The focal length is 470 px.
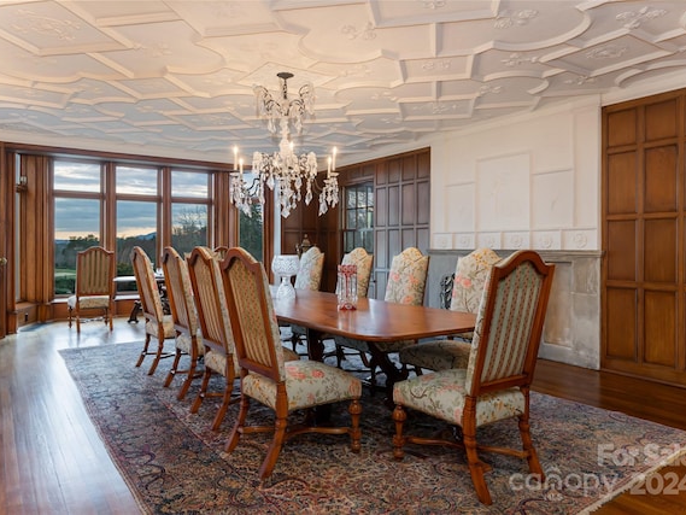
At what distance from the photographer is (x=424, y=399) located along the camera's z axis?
7.55ft

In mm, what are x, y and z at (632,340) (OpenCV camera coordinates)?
(2673, 769, 4395)

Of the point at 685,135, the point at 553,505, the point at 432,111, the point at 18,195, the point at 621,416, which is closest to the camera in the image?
the point at 553,505

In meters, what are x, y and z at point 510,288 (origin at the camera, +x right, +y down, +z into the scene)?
(0.75, 0.14, 2.13)

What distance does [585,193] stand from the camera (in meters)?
4.71

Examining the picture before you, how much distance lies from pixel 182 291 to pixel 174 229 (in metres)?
5.03

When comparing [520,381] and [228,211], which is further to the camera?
[228,211]

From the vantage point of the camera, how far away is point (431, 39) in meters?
3.33

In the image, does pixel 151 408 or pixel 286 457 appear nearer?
pixel 286 457

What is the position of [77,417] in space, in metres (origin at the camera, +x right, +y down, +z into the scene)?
(-1.78, 1.07, 3.13)

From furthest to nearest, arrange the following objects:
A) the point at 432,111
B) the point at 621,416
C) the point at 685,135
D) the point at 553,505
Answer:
the point at 432,111 > the point at 685,135 > the point at 621,416 > the point at 553,505

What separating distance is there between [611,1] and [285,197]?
2.76 metres

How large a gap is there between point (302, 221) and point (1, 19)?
5.92m

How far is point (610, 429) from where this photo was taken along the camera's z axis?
2958mm

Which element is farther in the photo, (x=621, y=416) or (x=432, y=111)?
(x=432, y=111)

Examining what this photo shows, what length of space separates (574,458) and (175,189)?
7.28 metres

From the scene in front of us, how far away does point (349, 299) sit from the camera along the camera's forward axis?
333 cm

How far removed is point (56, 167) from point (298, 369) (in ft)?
21.5

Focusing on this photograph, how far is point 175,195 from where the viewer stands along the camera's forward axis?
8.08 metres

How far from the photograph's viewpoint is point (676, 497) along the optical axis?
7.23 feet

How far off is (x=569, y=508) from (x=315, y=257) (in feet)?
11.4

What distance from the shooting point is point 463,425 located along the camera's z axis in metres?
2.13

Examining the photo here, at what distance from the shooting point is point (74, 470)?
239 cm
